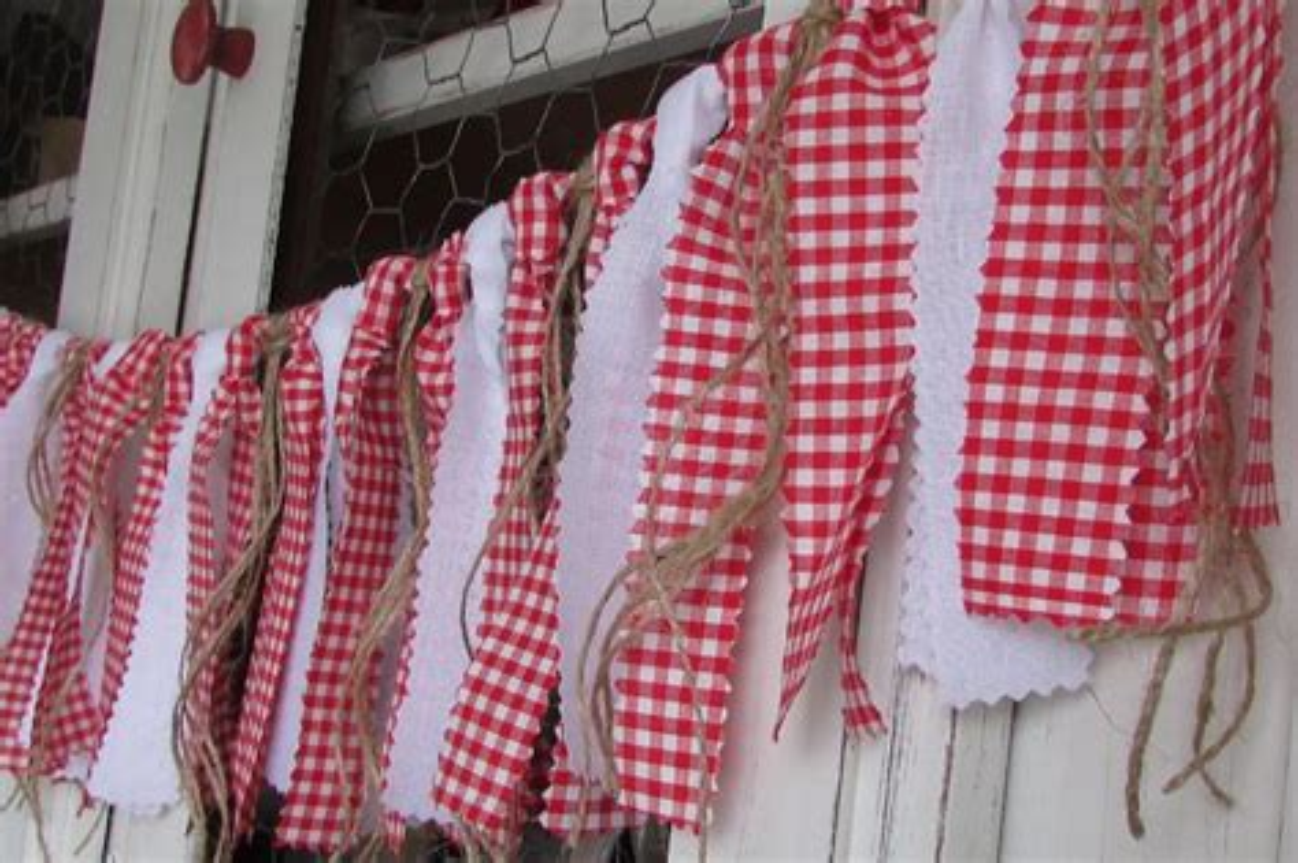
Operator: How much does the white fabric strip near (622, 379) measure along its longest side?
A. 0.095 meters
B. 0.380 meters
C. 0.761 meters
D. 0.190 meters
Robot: D
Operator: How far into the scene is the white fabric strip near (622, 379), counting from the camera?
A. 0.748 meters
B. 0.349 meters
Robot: A
